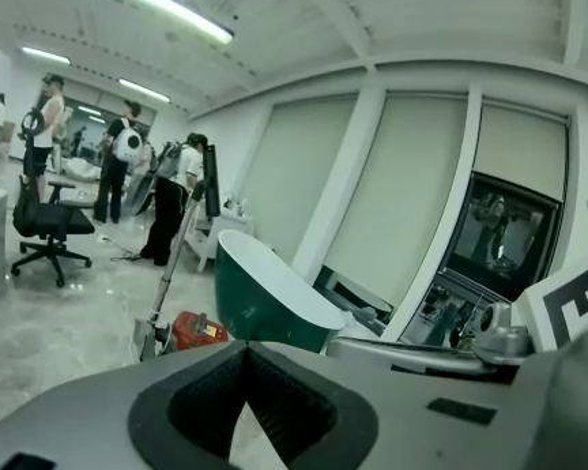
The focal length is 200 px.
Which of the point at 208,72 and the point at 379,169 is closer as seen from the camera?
the point at 379,169

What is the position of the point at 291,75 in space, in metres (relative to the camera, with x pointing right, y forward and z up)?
(0.067, 2.349, 2.076)

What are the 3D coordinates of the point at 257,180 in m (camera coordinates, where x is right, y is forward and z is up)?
(-0.495, 2.856, 0.782)

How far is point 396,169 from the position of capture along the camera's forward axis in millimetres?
1734

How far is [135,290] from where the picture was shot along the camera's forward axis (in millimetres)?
1276

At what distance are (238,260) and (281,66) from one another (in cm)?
270.7

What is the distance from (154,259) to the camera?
182.6 centimetres

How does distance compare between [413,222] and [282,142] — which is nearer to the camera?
[413,222]

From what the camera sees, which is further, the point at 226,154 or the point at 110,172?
the point at 226,154

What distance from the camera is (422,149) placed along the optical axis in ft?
5.30

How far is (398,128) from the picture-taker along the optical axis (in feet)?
5.81

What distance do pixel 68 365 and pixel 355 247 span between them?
2121mm

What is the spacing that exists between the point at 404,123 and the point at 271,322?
2.01m

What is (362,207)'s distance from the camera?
187.3cm

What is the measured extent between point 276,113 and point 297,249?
7.049 feet

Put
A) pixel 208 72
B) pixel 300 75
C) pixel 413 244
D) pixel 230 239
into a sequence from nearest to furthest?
1. pixel 413 244
2. pixel 230 239
3. pixel 300 75
4. pixel 208 72

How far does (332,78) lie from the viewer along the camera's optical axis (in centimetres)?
214.1

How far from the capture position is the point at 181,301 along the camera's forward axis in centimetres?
149.9

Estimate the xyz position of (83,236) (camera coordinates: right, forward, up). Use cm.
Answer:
(-217.6, 145.8, -0.2)

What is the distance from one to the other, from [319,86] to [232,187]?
182.0cm

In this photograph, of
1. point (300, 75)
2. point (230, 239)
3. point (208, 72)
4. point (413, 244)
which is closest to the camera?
point (413, 244)

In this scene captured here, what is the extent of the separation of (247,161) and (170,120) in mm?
3050

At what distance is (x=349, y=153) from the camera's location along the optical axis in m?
1.85
